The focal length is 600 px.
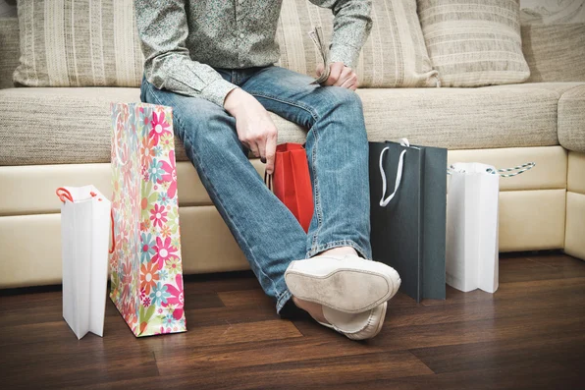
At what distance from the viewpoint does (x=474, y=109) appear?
5.25 feet

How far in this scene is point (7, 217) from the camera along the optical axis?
53.1 inches

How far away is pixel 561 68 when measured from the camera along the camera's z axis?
2.24 meters

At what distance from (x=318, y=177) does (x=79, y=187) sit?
0.53 meters

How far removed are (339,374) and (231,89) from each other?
2.02 ft

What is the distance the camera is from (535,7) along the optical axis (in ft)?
8.37

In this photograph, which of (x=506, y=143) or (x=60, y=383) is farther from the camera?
(x=506, y=143)

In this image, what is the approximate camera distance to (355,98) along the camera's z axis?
51.3 inches

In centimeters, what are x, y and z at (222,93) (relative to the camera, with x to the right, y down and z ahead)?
(-14, -21, 123)

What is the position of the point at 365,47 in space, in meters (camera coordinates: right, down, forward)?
(0.25, -0.51, 2.08)

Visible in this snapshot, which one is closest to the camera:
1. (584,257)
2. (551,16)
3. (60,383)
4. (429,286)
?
(60,383)

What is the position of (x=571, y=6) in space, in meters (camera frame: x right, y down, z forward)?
(1.19, -0.80, 2.55)

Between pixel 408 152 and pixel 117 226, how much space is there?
2.09 feet

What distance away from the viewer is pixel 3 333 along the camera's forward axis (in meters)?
1.13

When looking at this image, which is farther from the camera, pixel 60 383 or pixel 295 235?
pixel 295 235

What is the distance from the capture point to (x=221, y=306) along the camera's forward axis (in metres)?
1.27

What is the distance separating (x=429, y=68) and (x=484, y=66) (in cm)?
19

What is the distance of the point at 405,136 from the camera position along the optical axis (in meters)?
1.55

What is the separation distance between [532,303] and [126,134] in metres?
0.91

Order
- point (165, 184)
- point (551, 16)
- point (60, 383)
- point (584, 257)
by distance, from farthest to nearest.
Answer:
point (551, 16), point (584, 257), point (165, 184), point (60, 383)

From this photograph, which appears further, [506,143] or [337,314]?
[506,143]

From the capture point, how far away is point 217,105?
1235 mm

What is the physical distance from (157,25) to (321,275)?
656 mm
